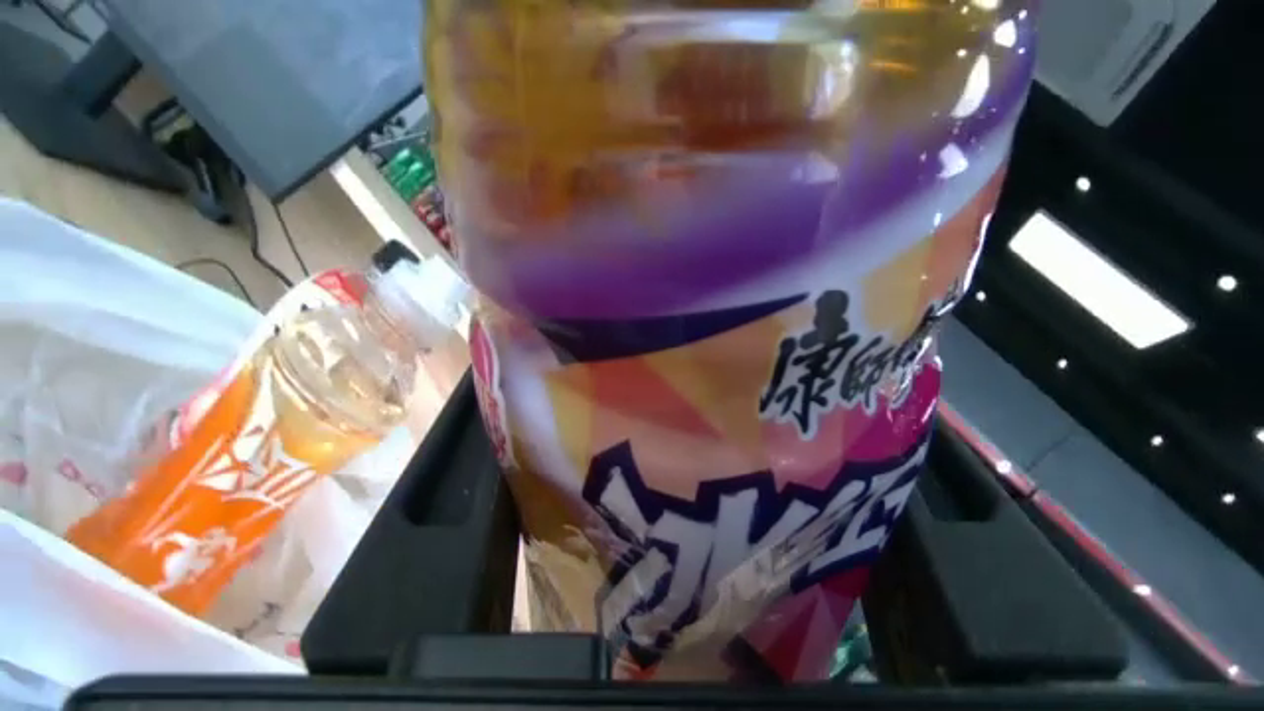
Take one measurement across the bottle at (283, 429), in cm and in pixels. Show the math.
Real size ≈ 6.0 cm
Edges: (231, 375), (326, 473)
Size in pixels = √((326 − 231)² + (473 − 375)²) = 136 px
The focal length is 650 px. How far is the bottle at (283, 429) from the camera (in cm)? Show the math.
Depth = focal length × real size ÷ size in pixels = 650 × 6.0 ÷ 136 = 28.7 cm
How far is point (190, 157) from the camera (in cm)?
79.5
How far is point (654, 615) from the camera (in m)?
0.082
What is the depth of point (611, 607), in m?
0.084
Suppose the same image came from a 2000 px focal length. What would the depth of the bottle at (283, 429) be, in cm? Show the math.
Depth = focal length × real size ÷ size in pixels = 2000 × 6.0 ÷ 136 = 88.2 cm
